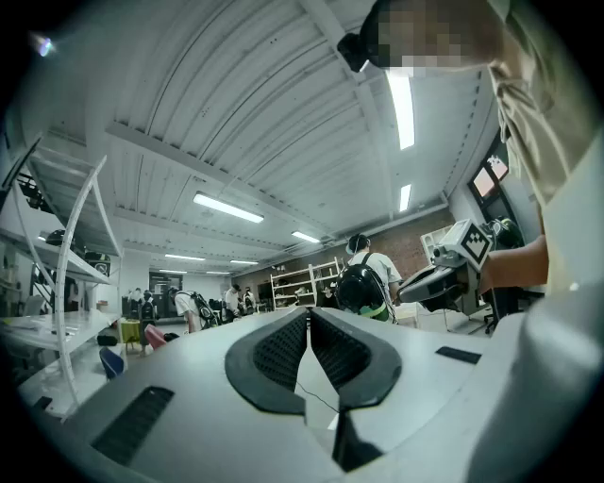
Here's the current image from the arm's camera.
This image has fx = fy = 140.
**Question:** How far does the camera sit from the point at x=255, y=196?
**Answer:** Approx. 7.2ft

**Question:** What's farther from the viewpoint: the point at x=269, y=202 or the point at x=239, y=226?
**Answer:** The point at x=239, y=226

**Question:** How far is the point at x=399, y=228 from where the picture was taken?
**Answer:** Approx. 13.2ft

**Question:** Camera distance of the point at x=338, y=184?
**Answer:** Approx. 8.3ft

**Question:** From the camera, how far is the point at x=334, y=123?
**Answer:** Approx. 4.6ft

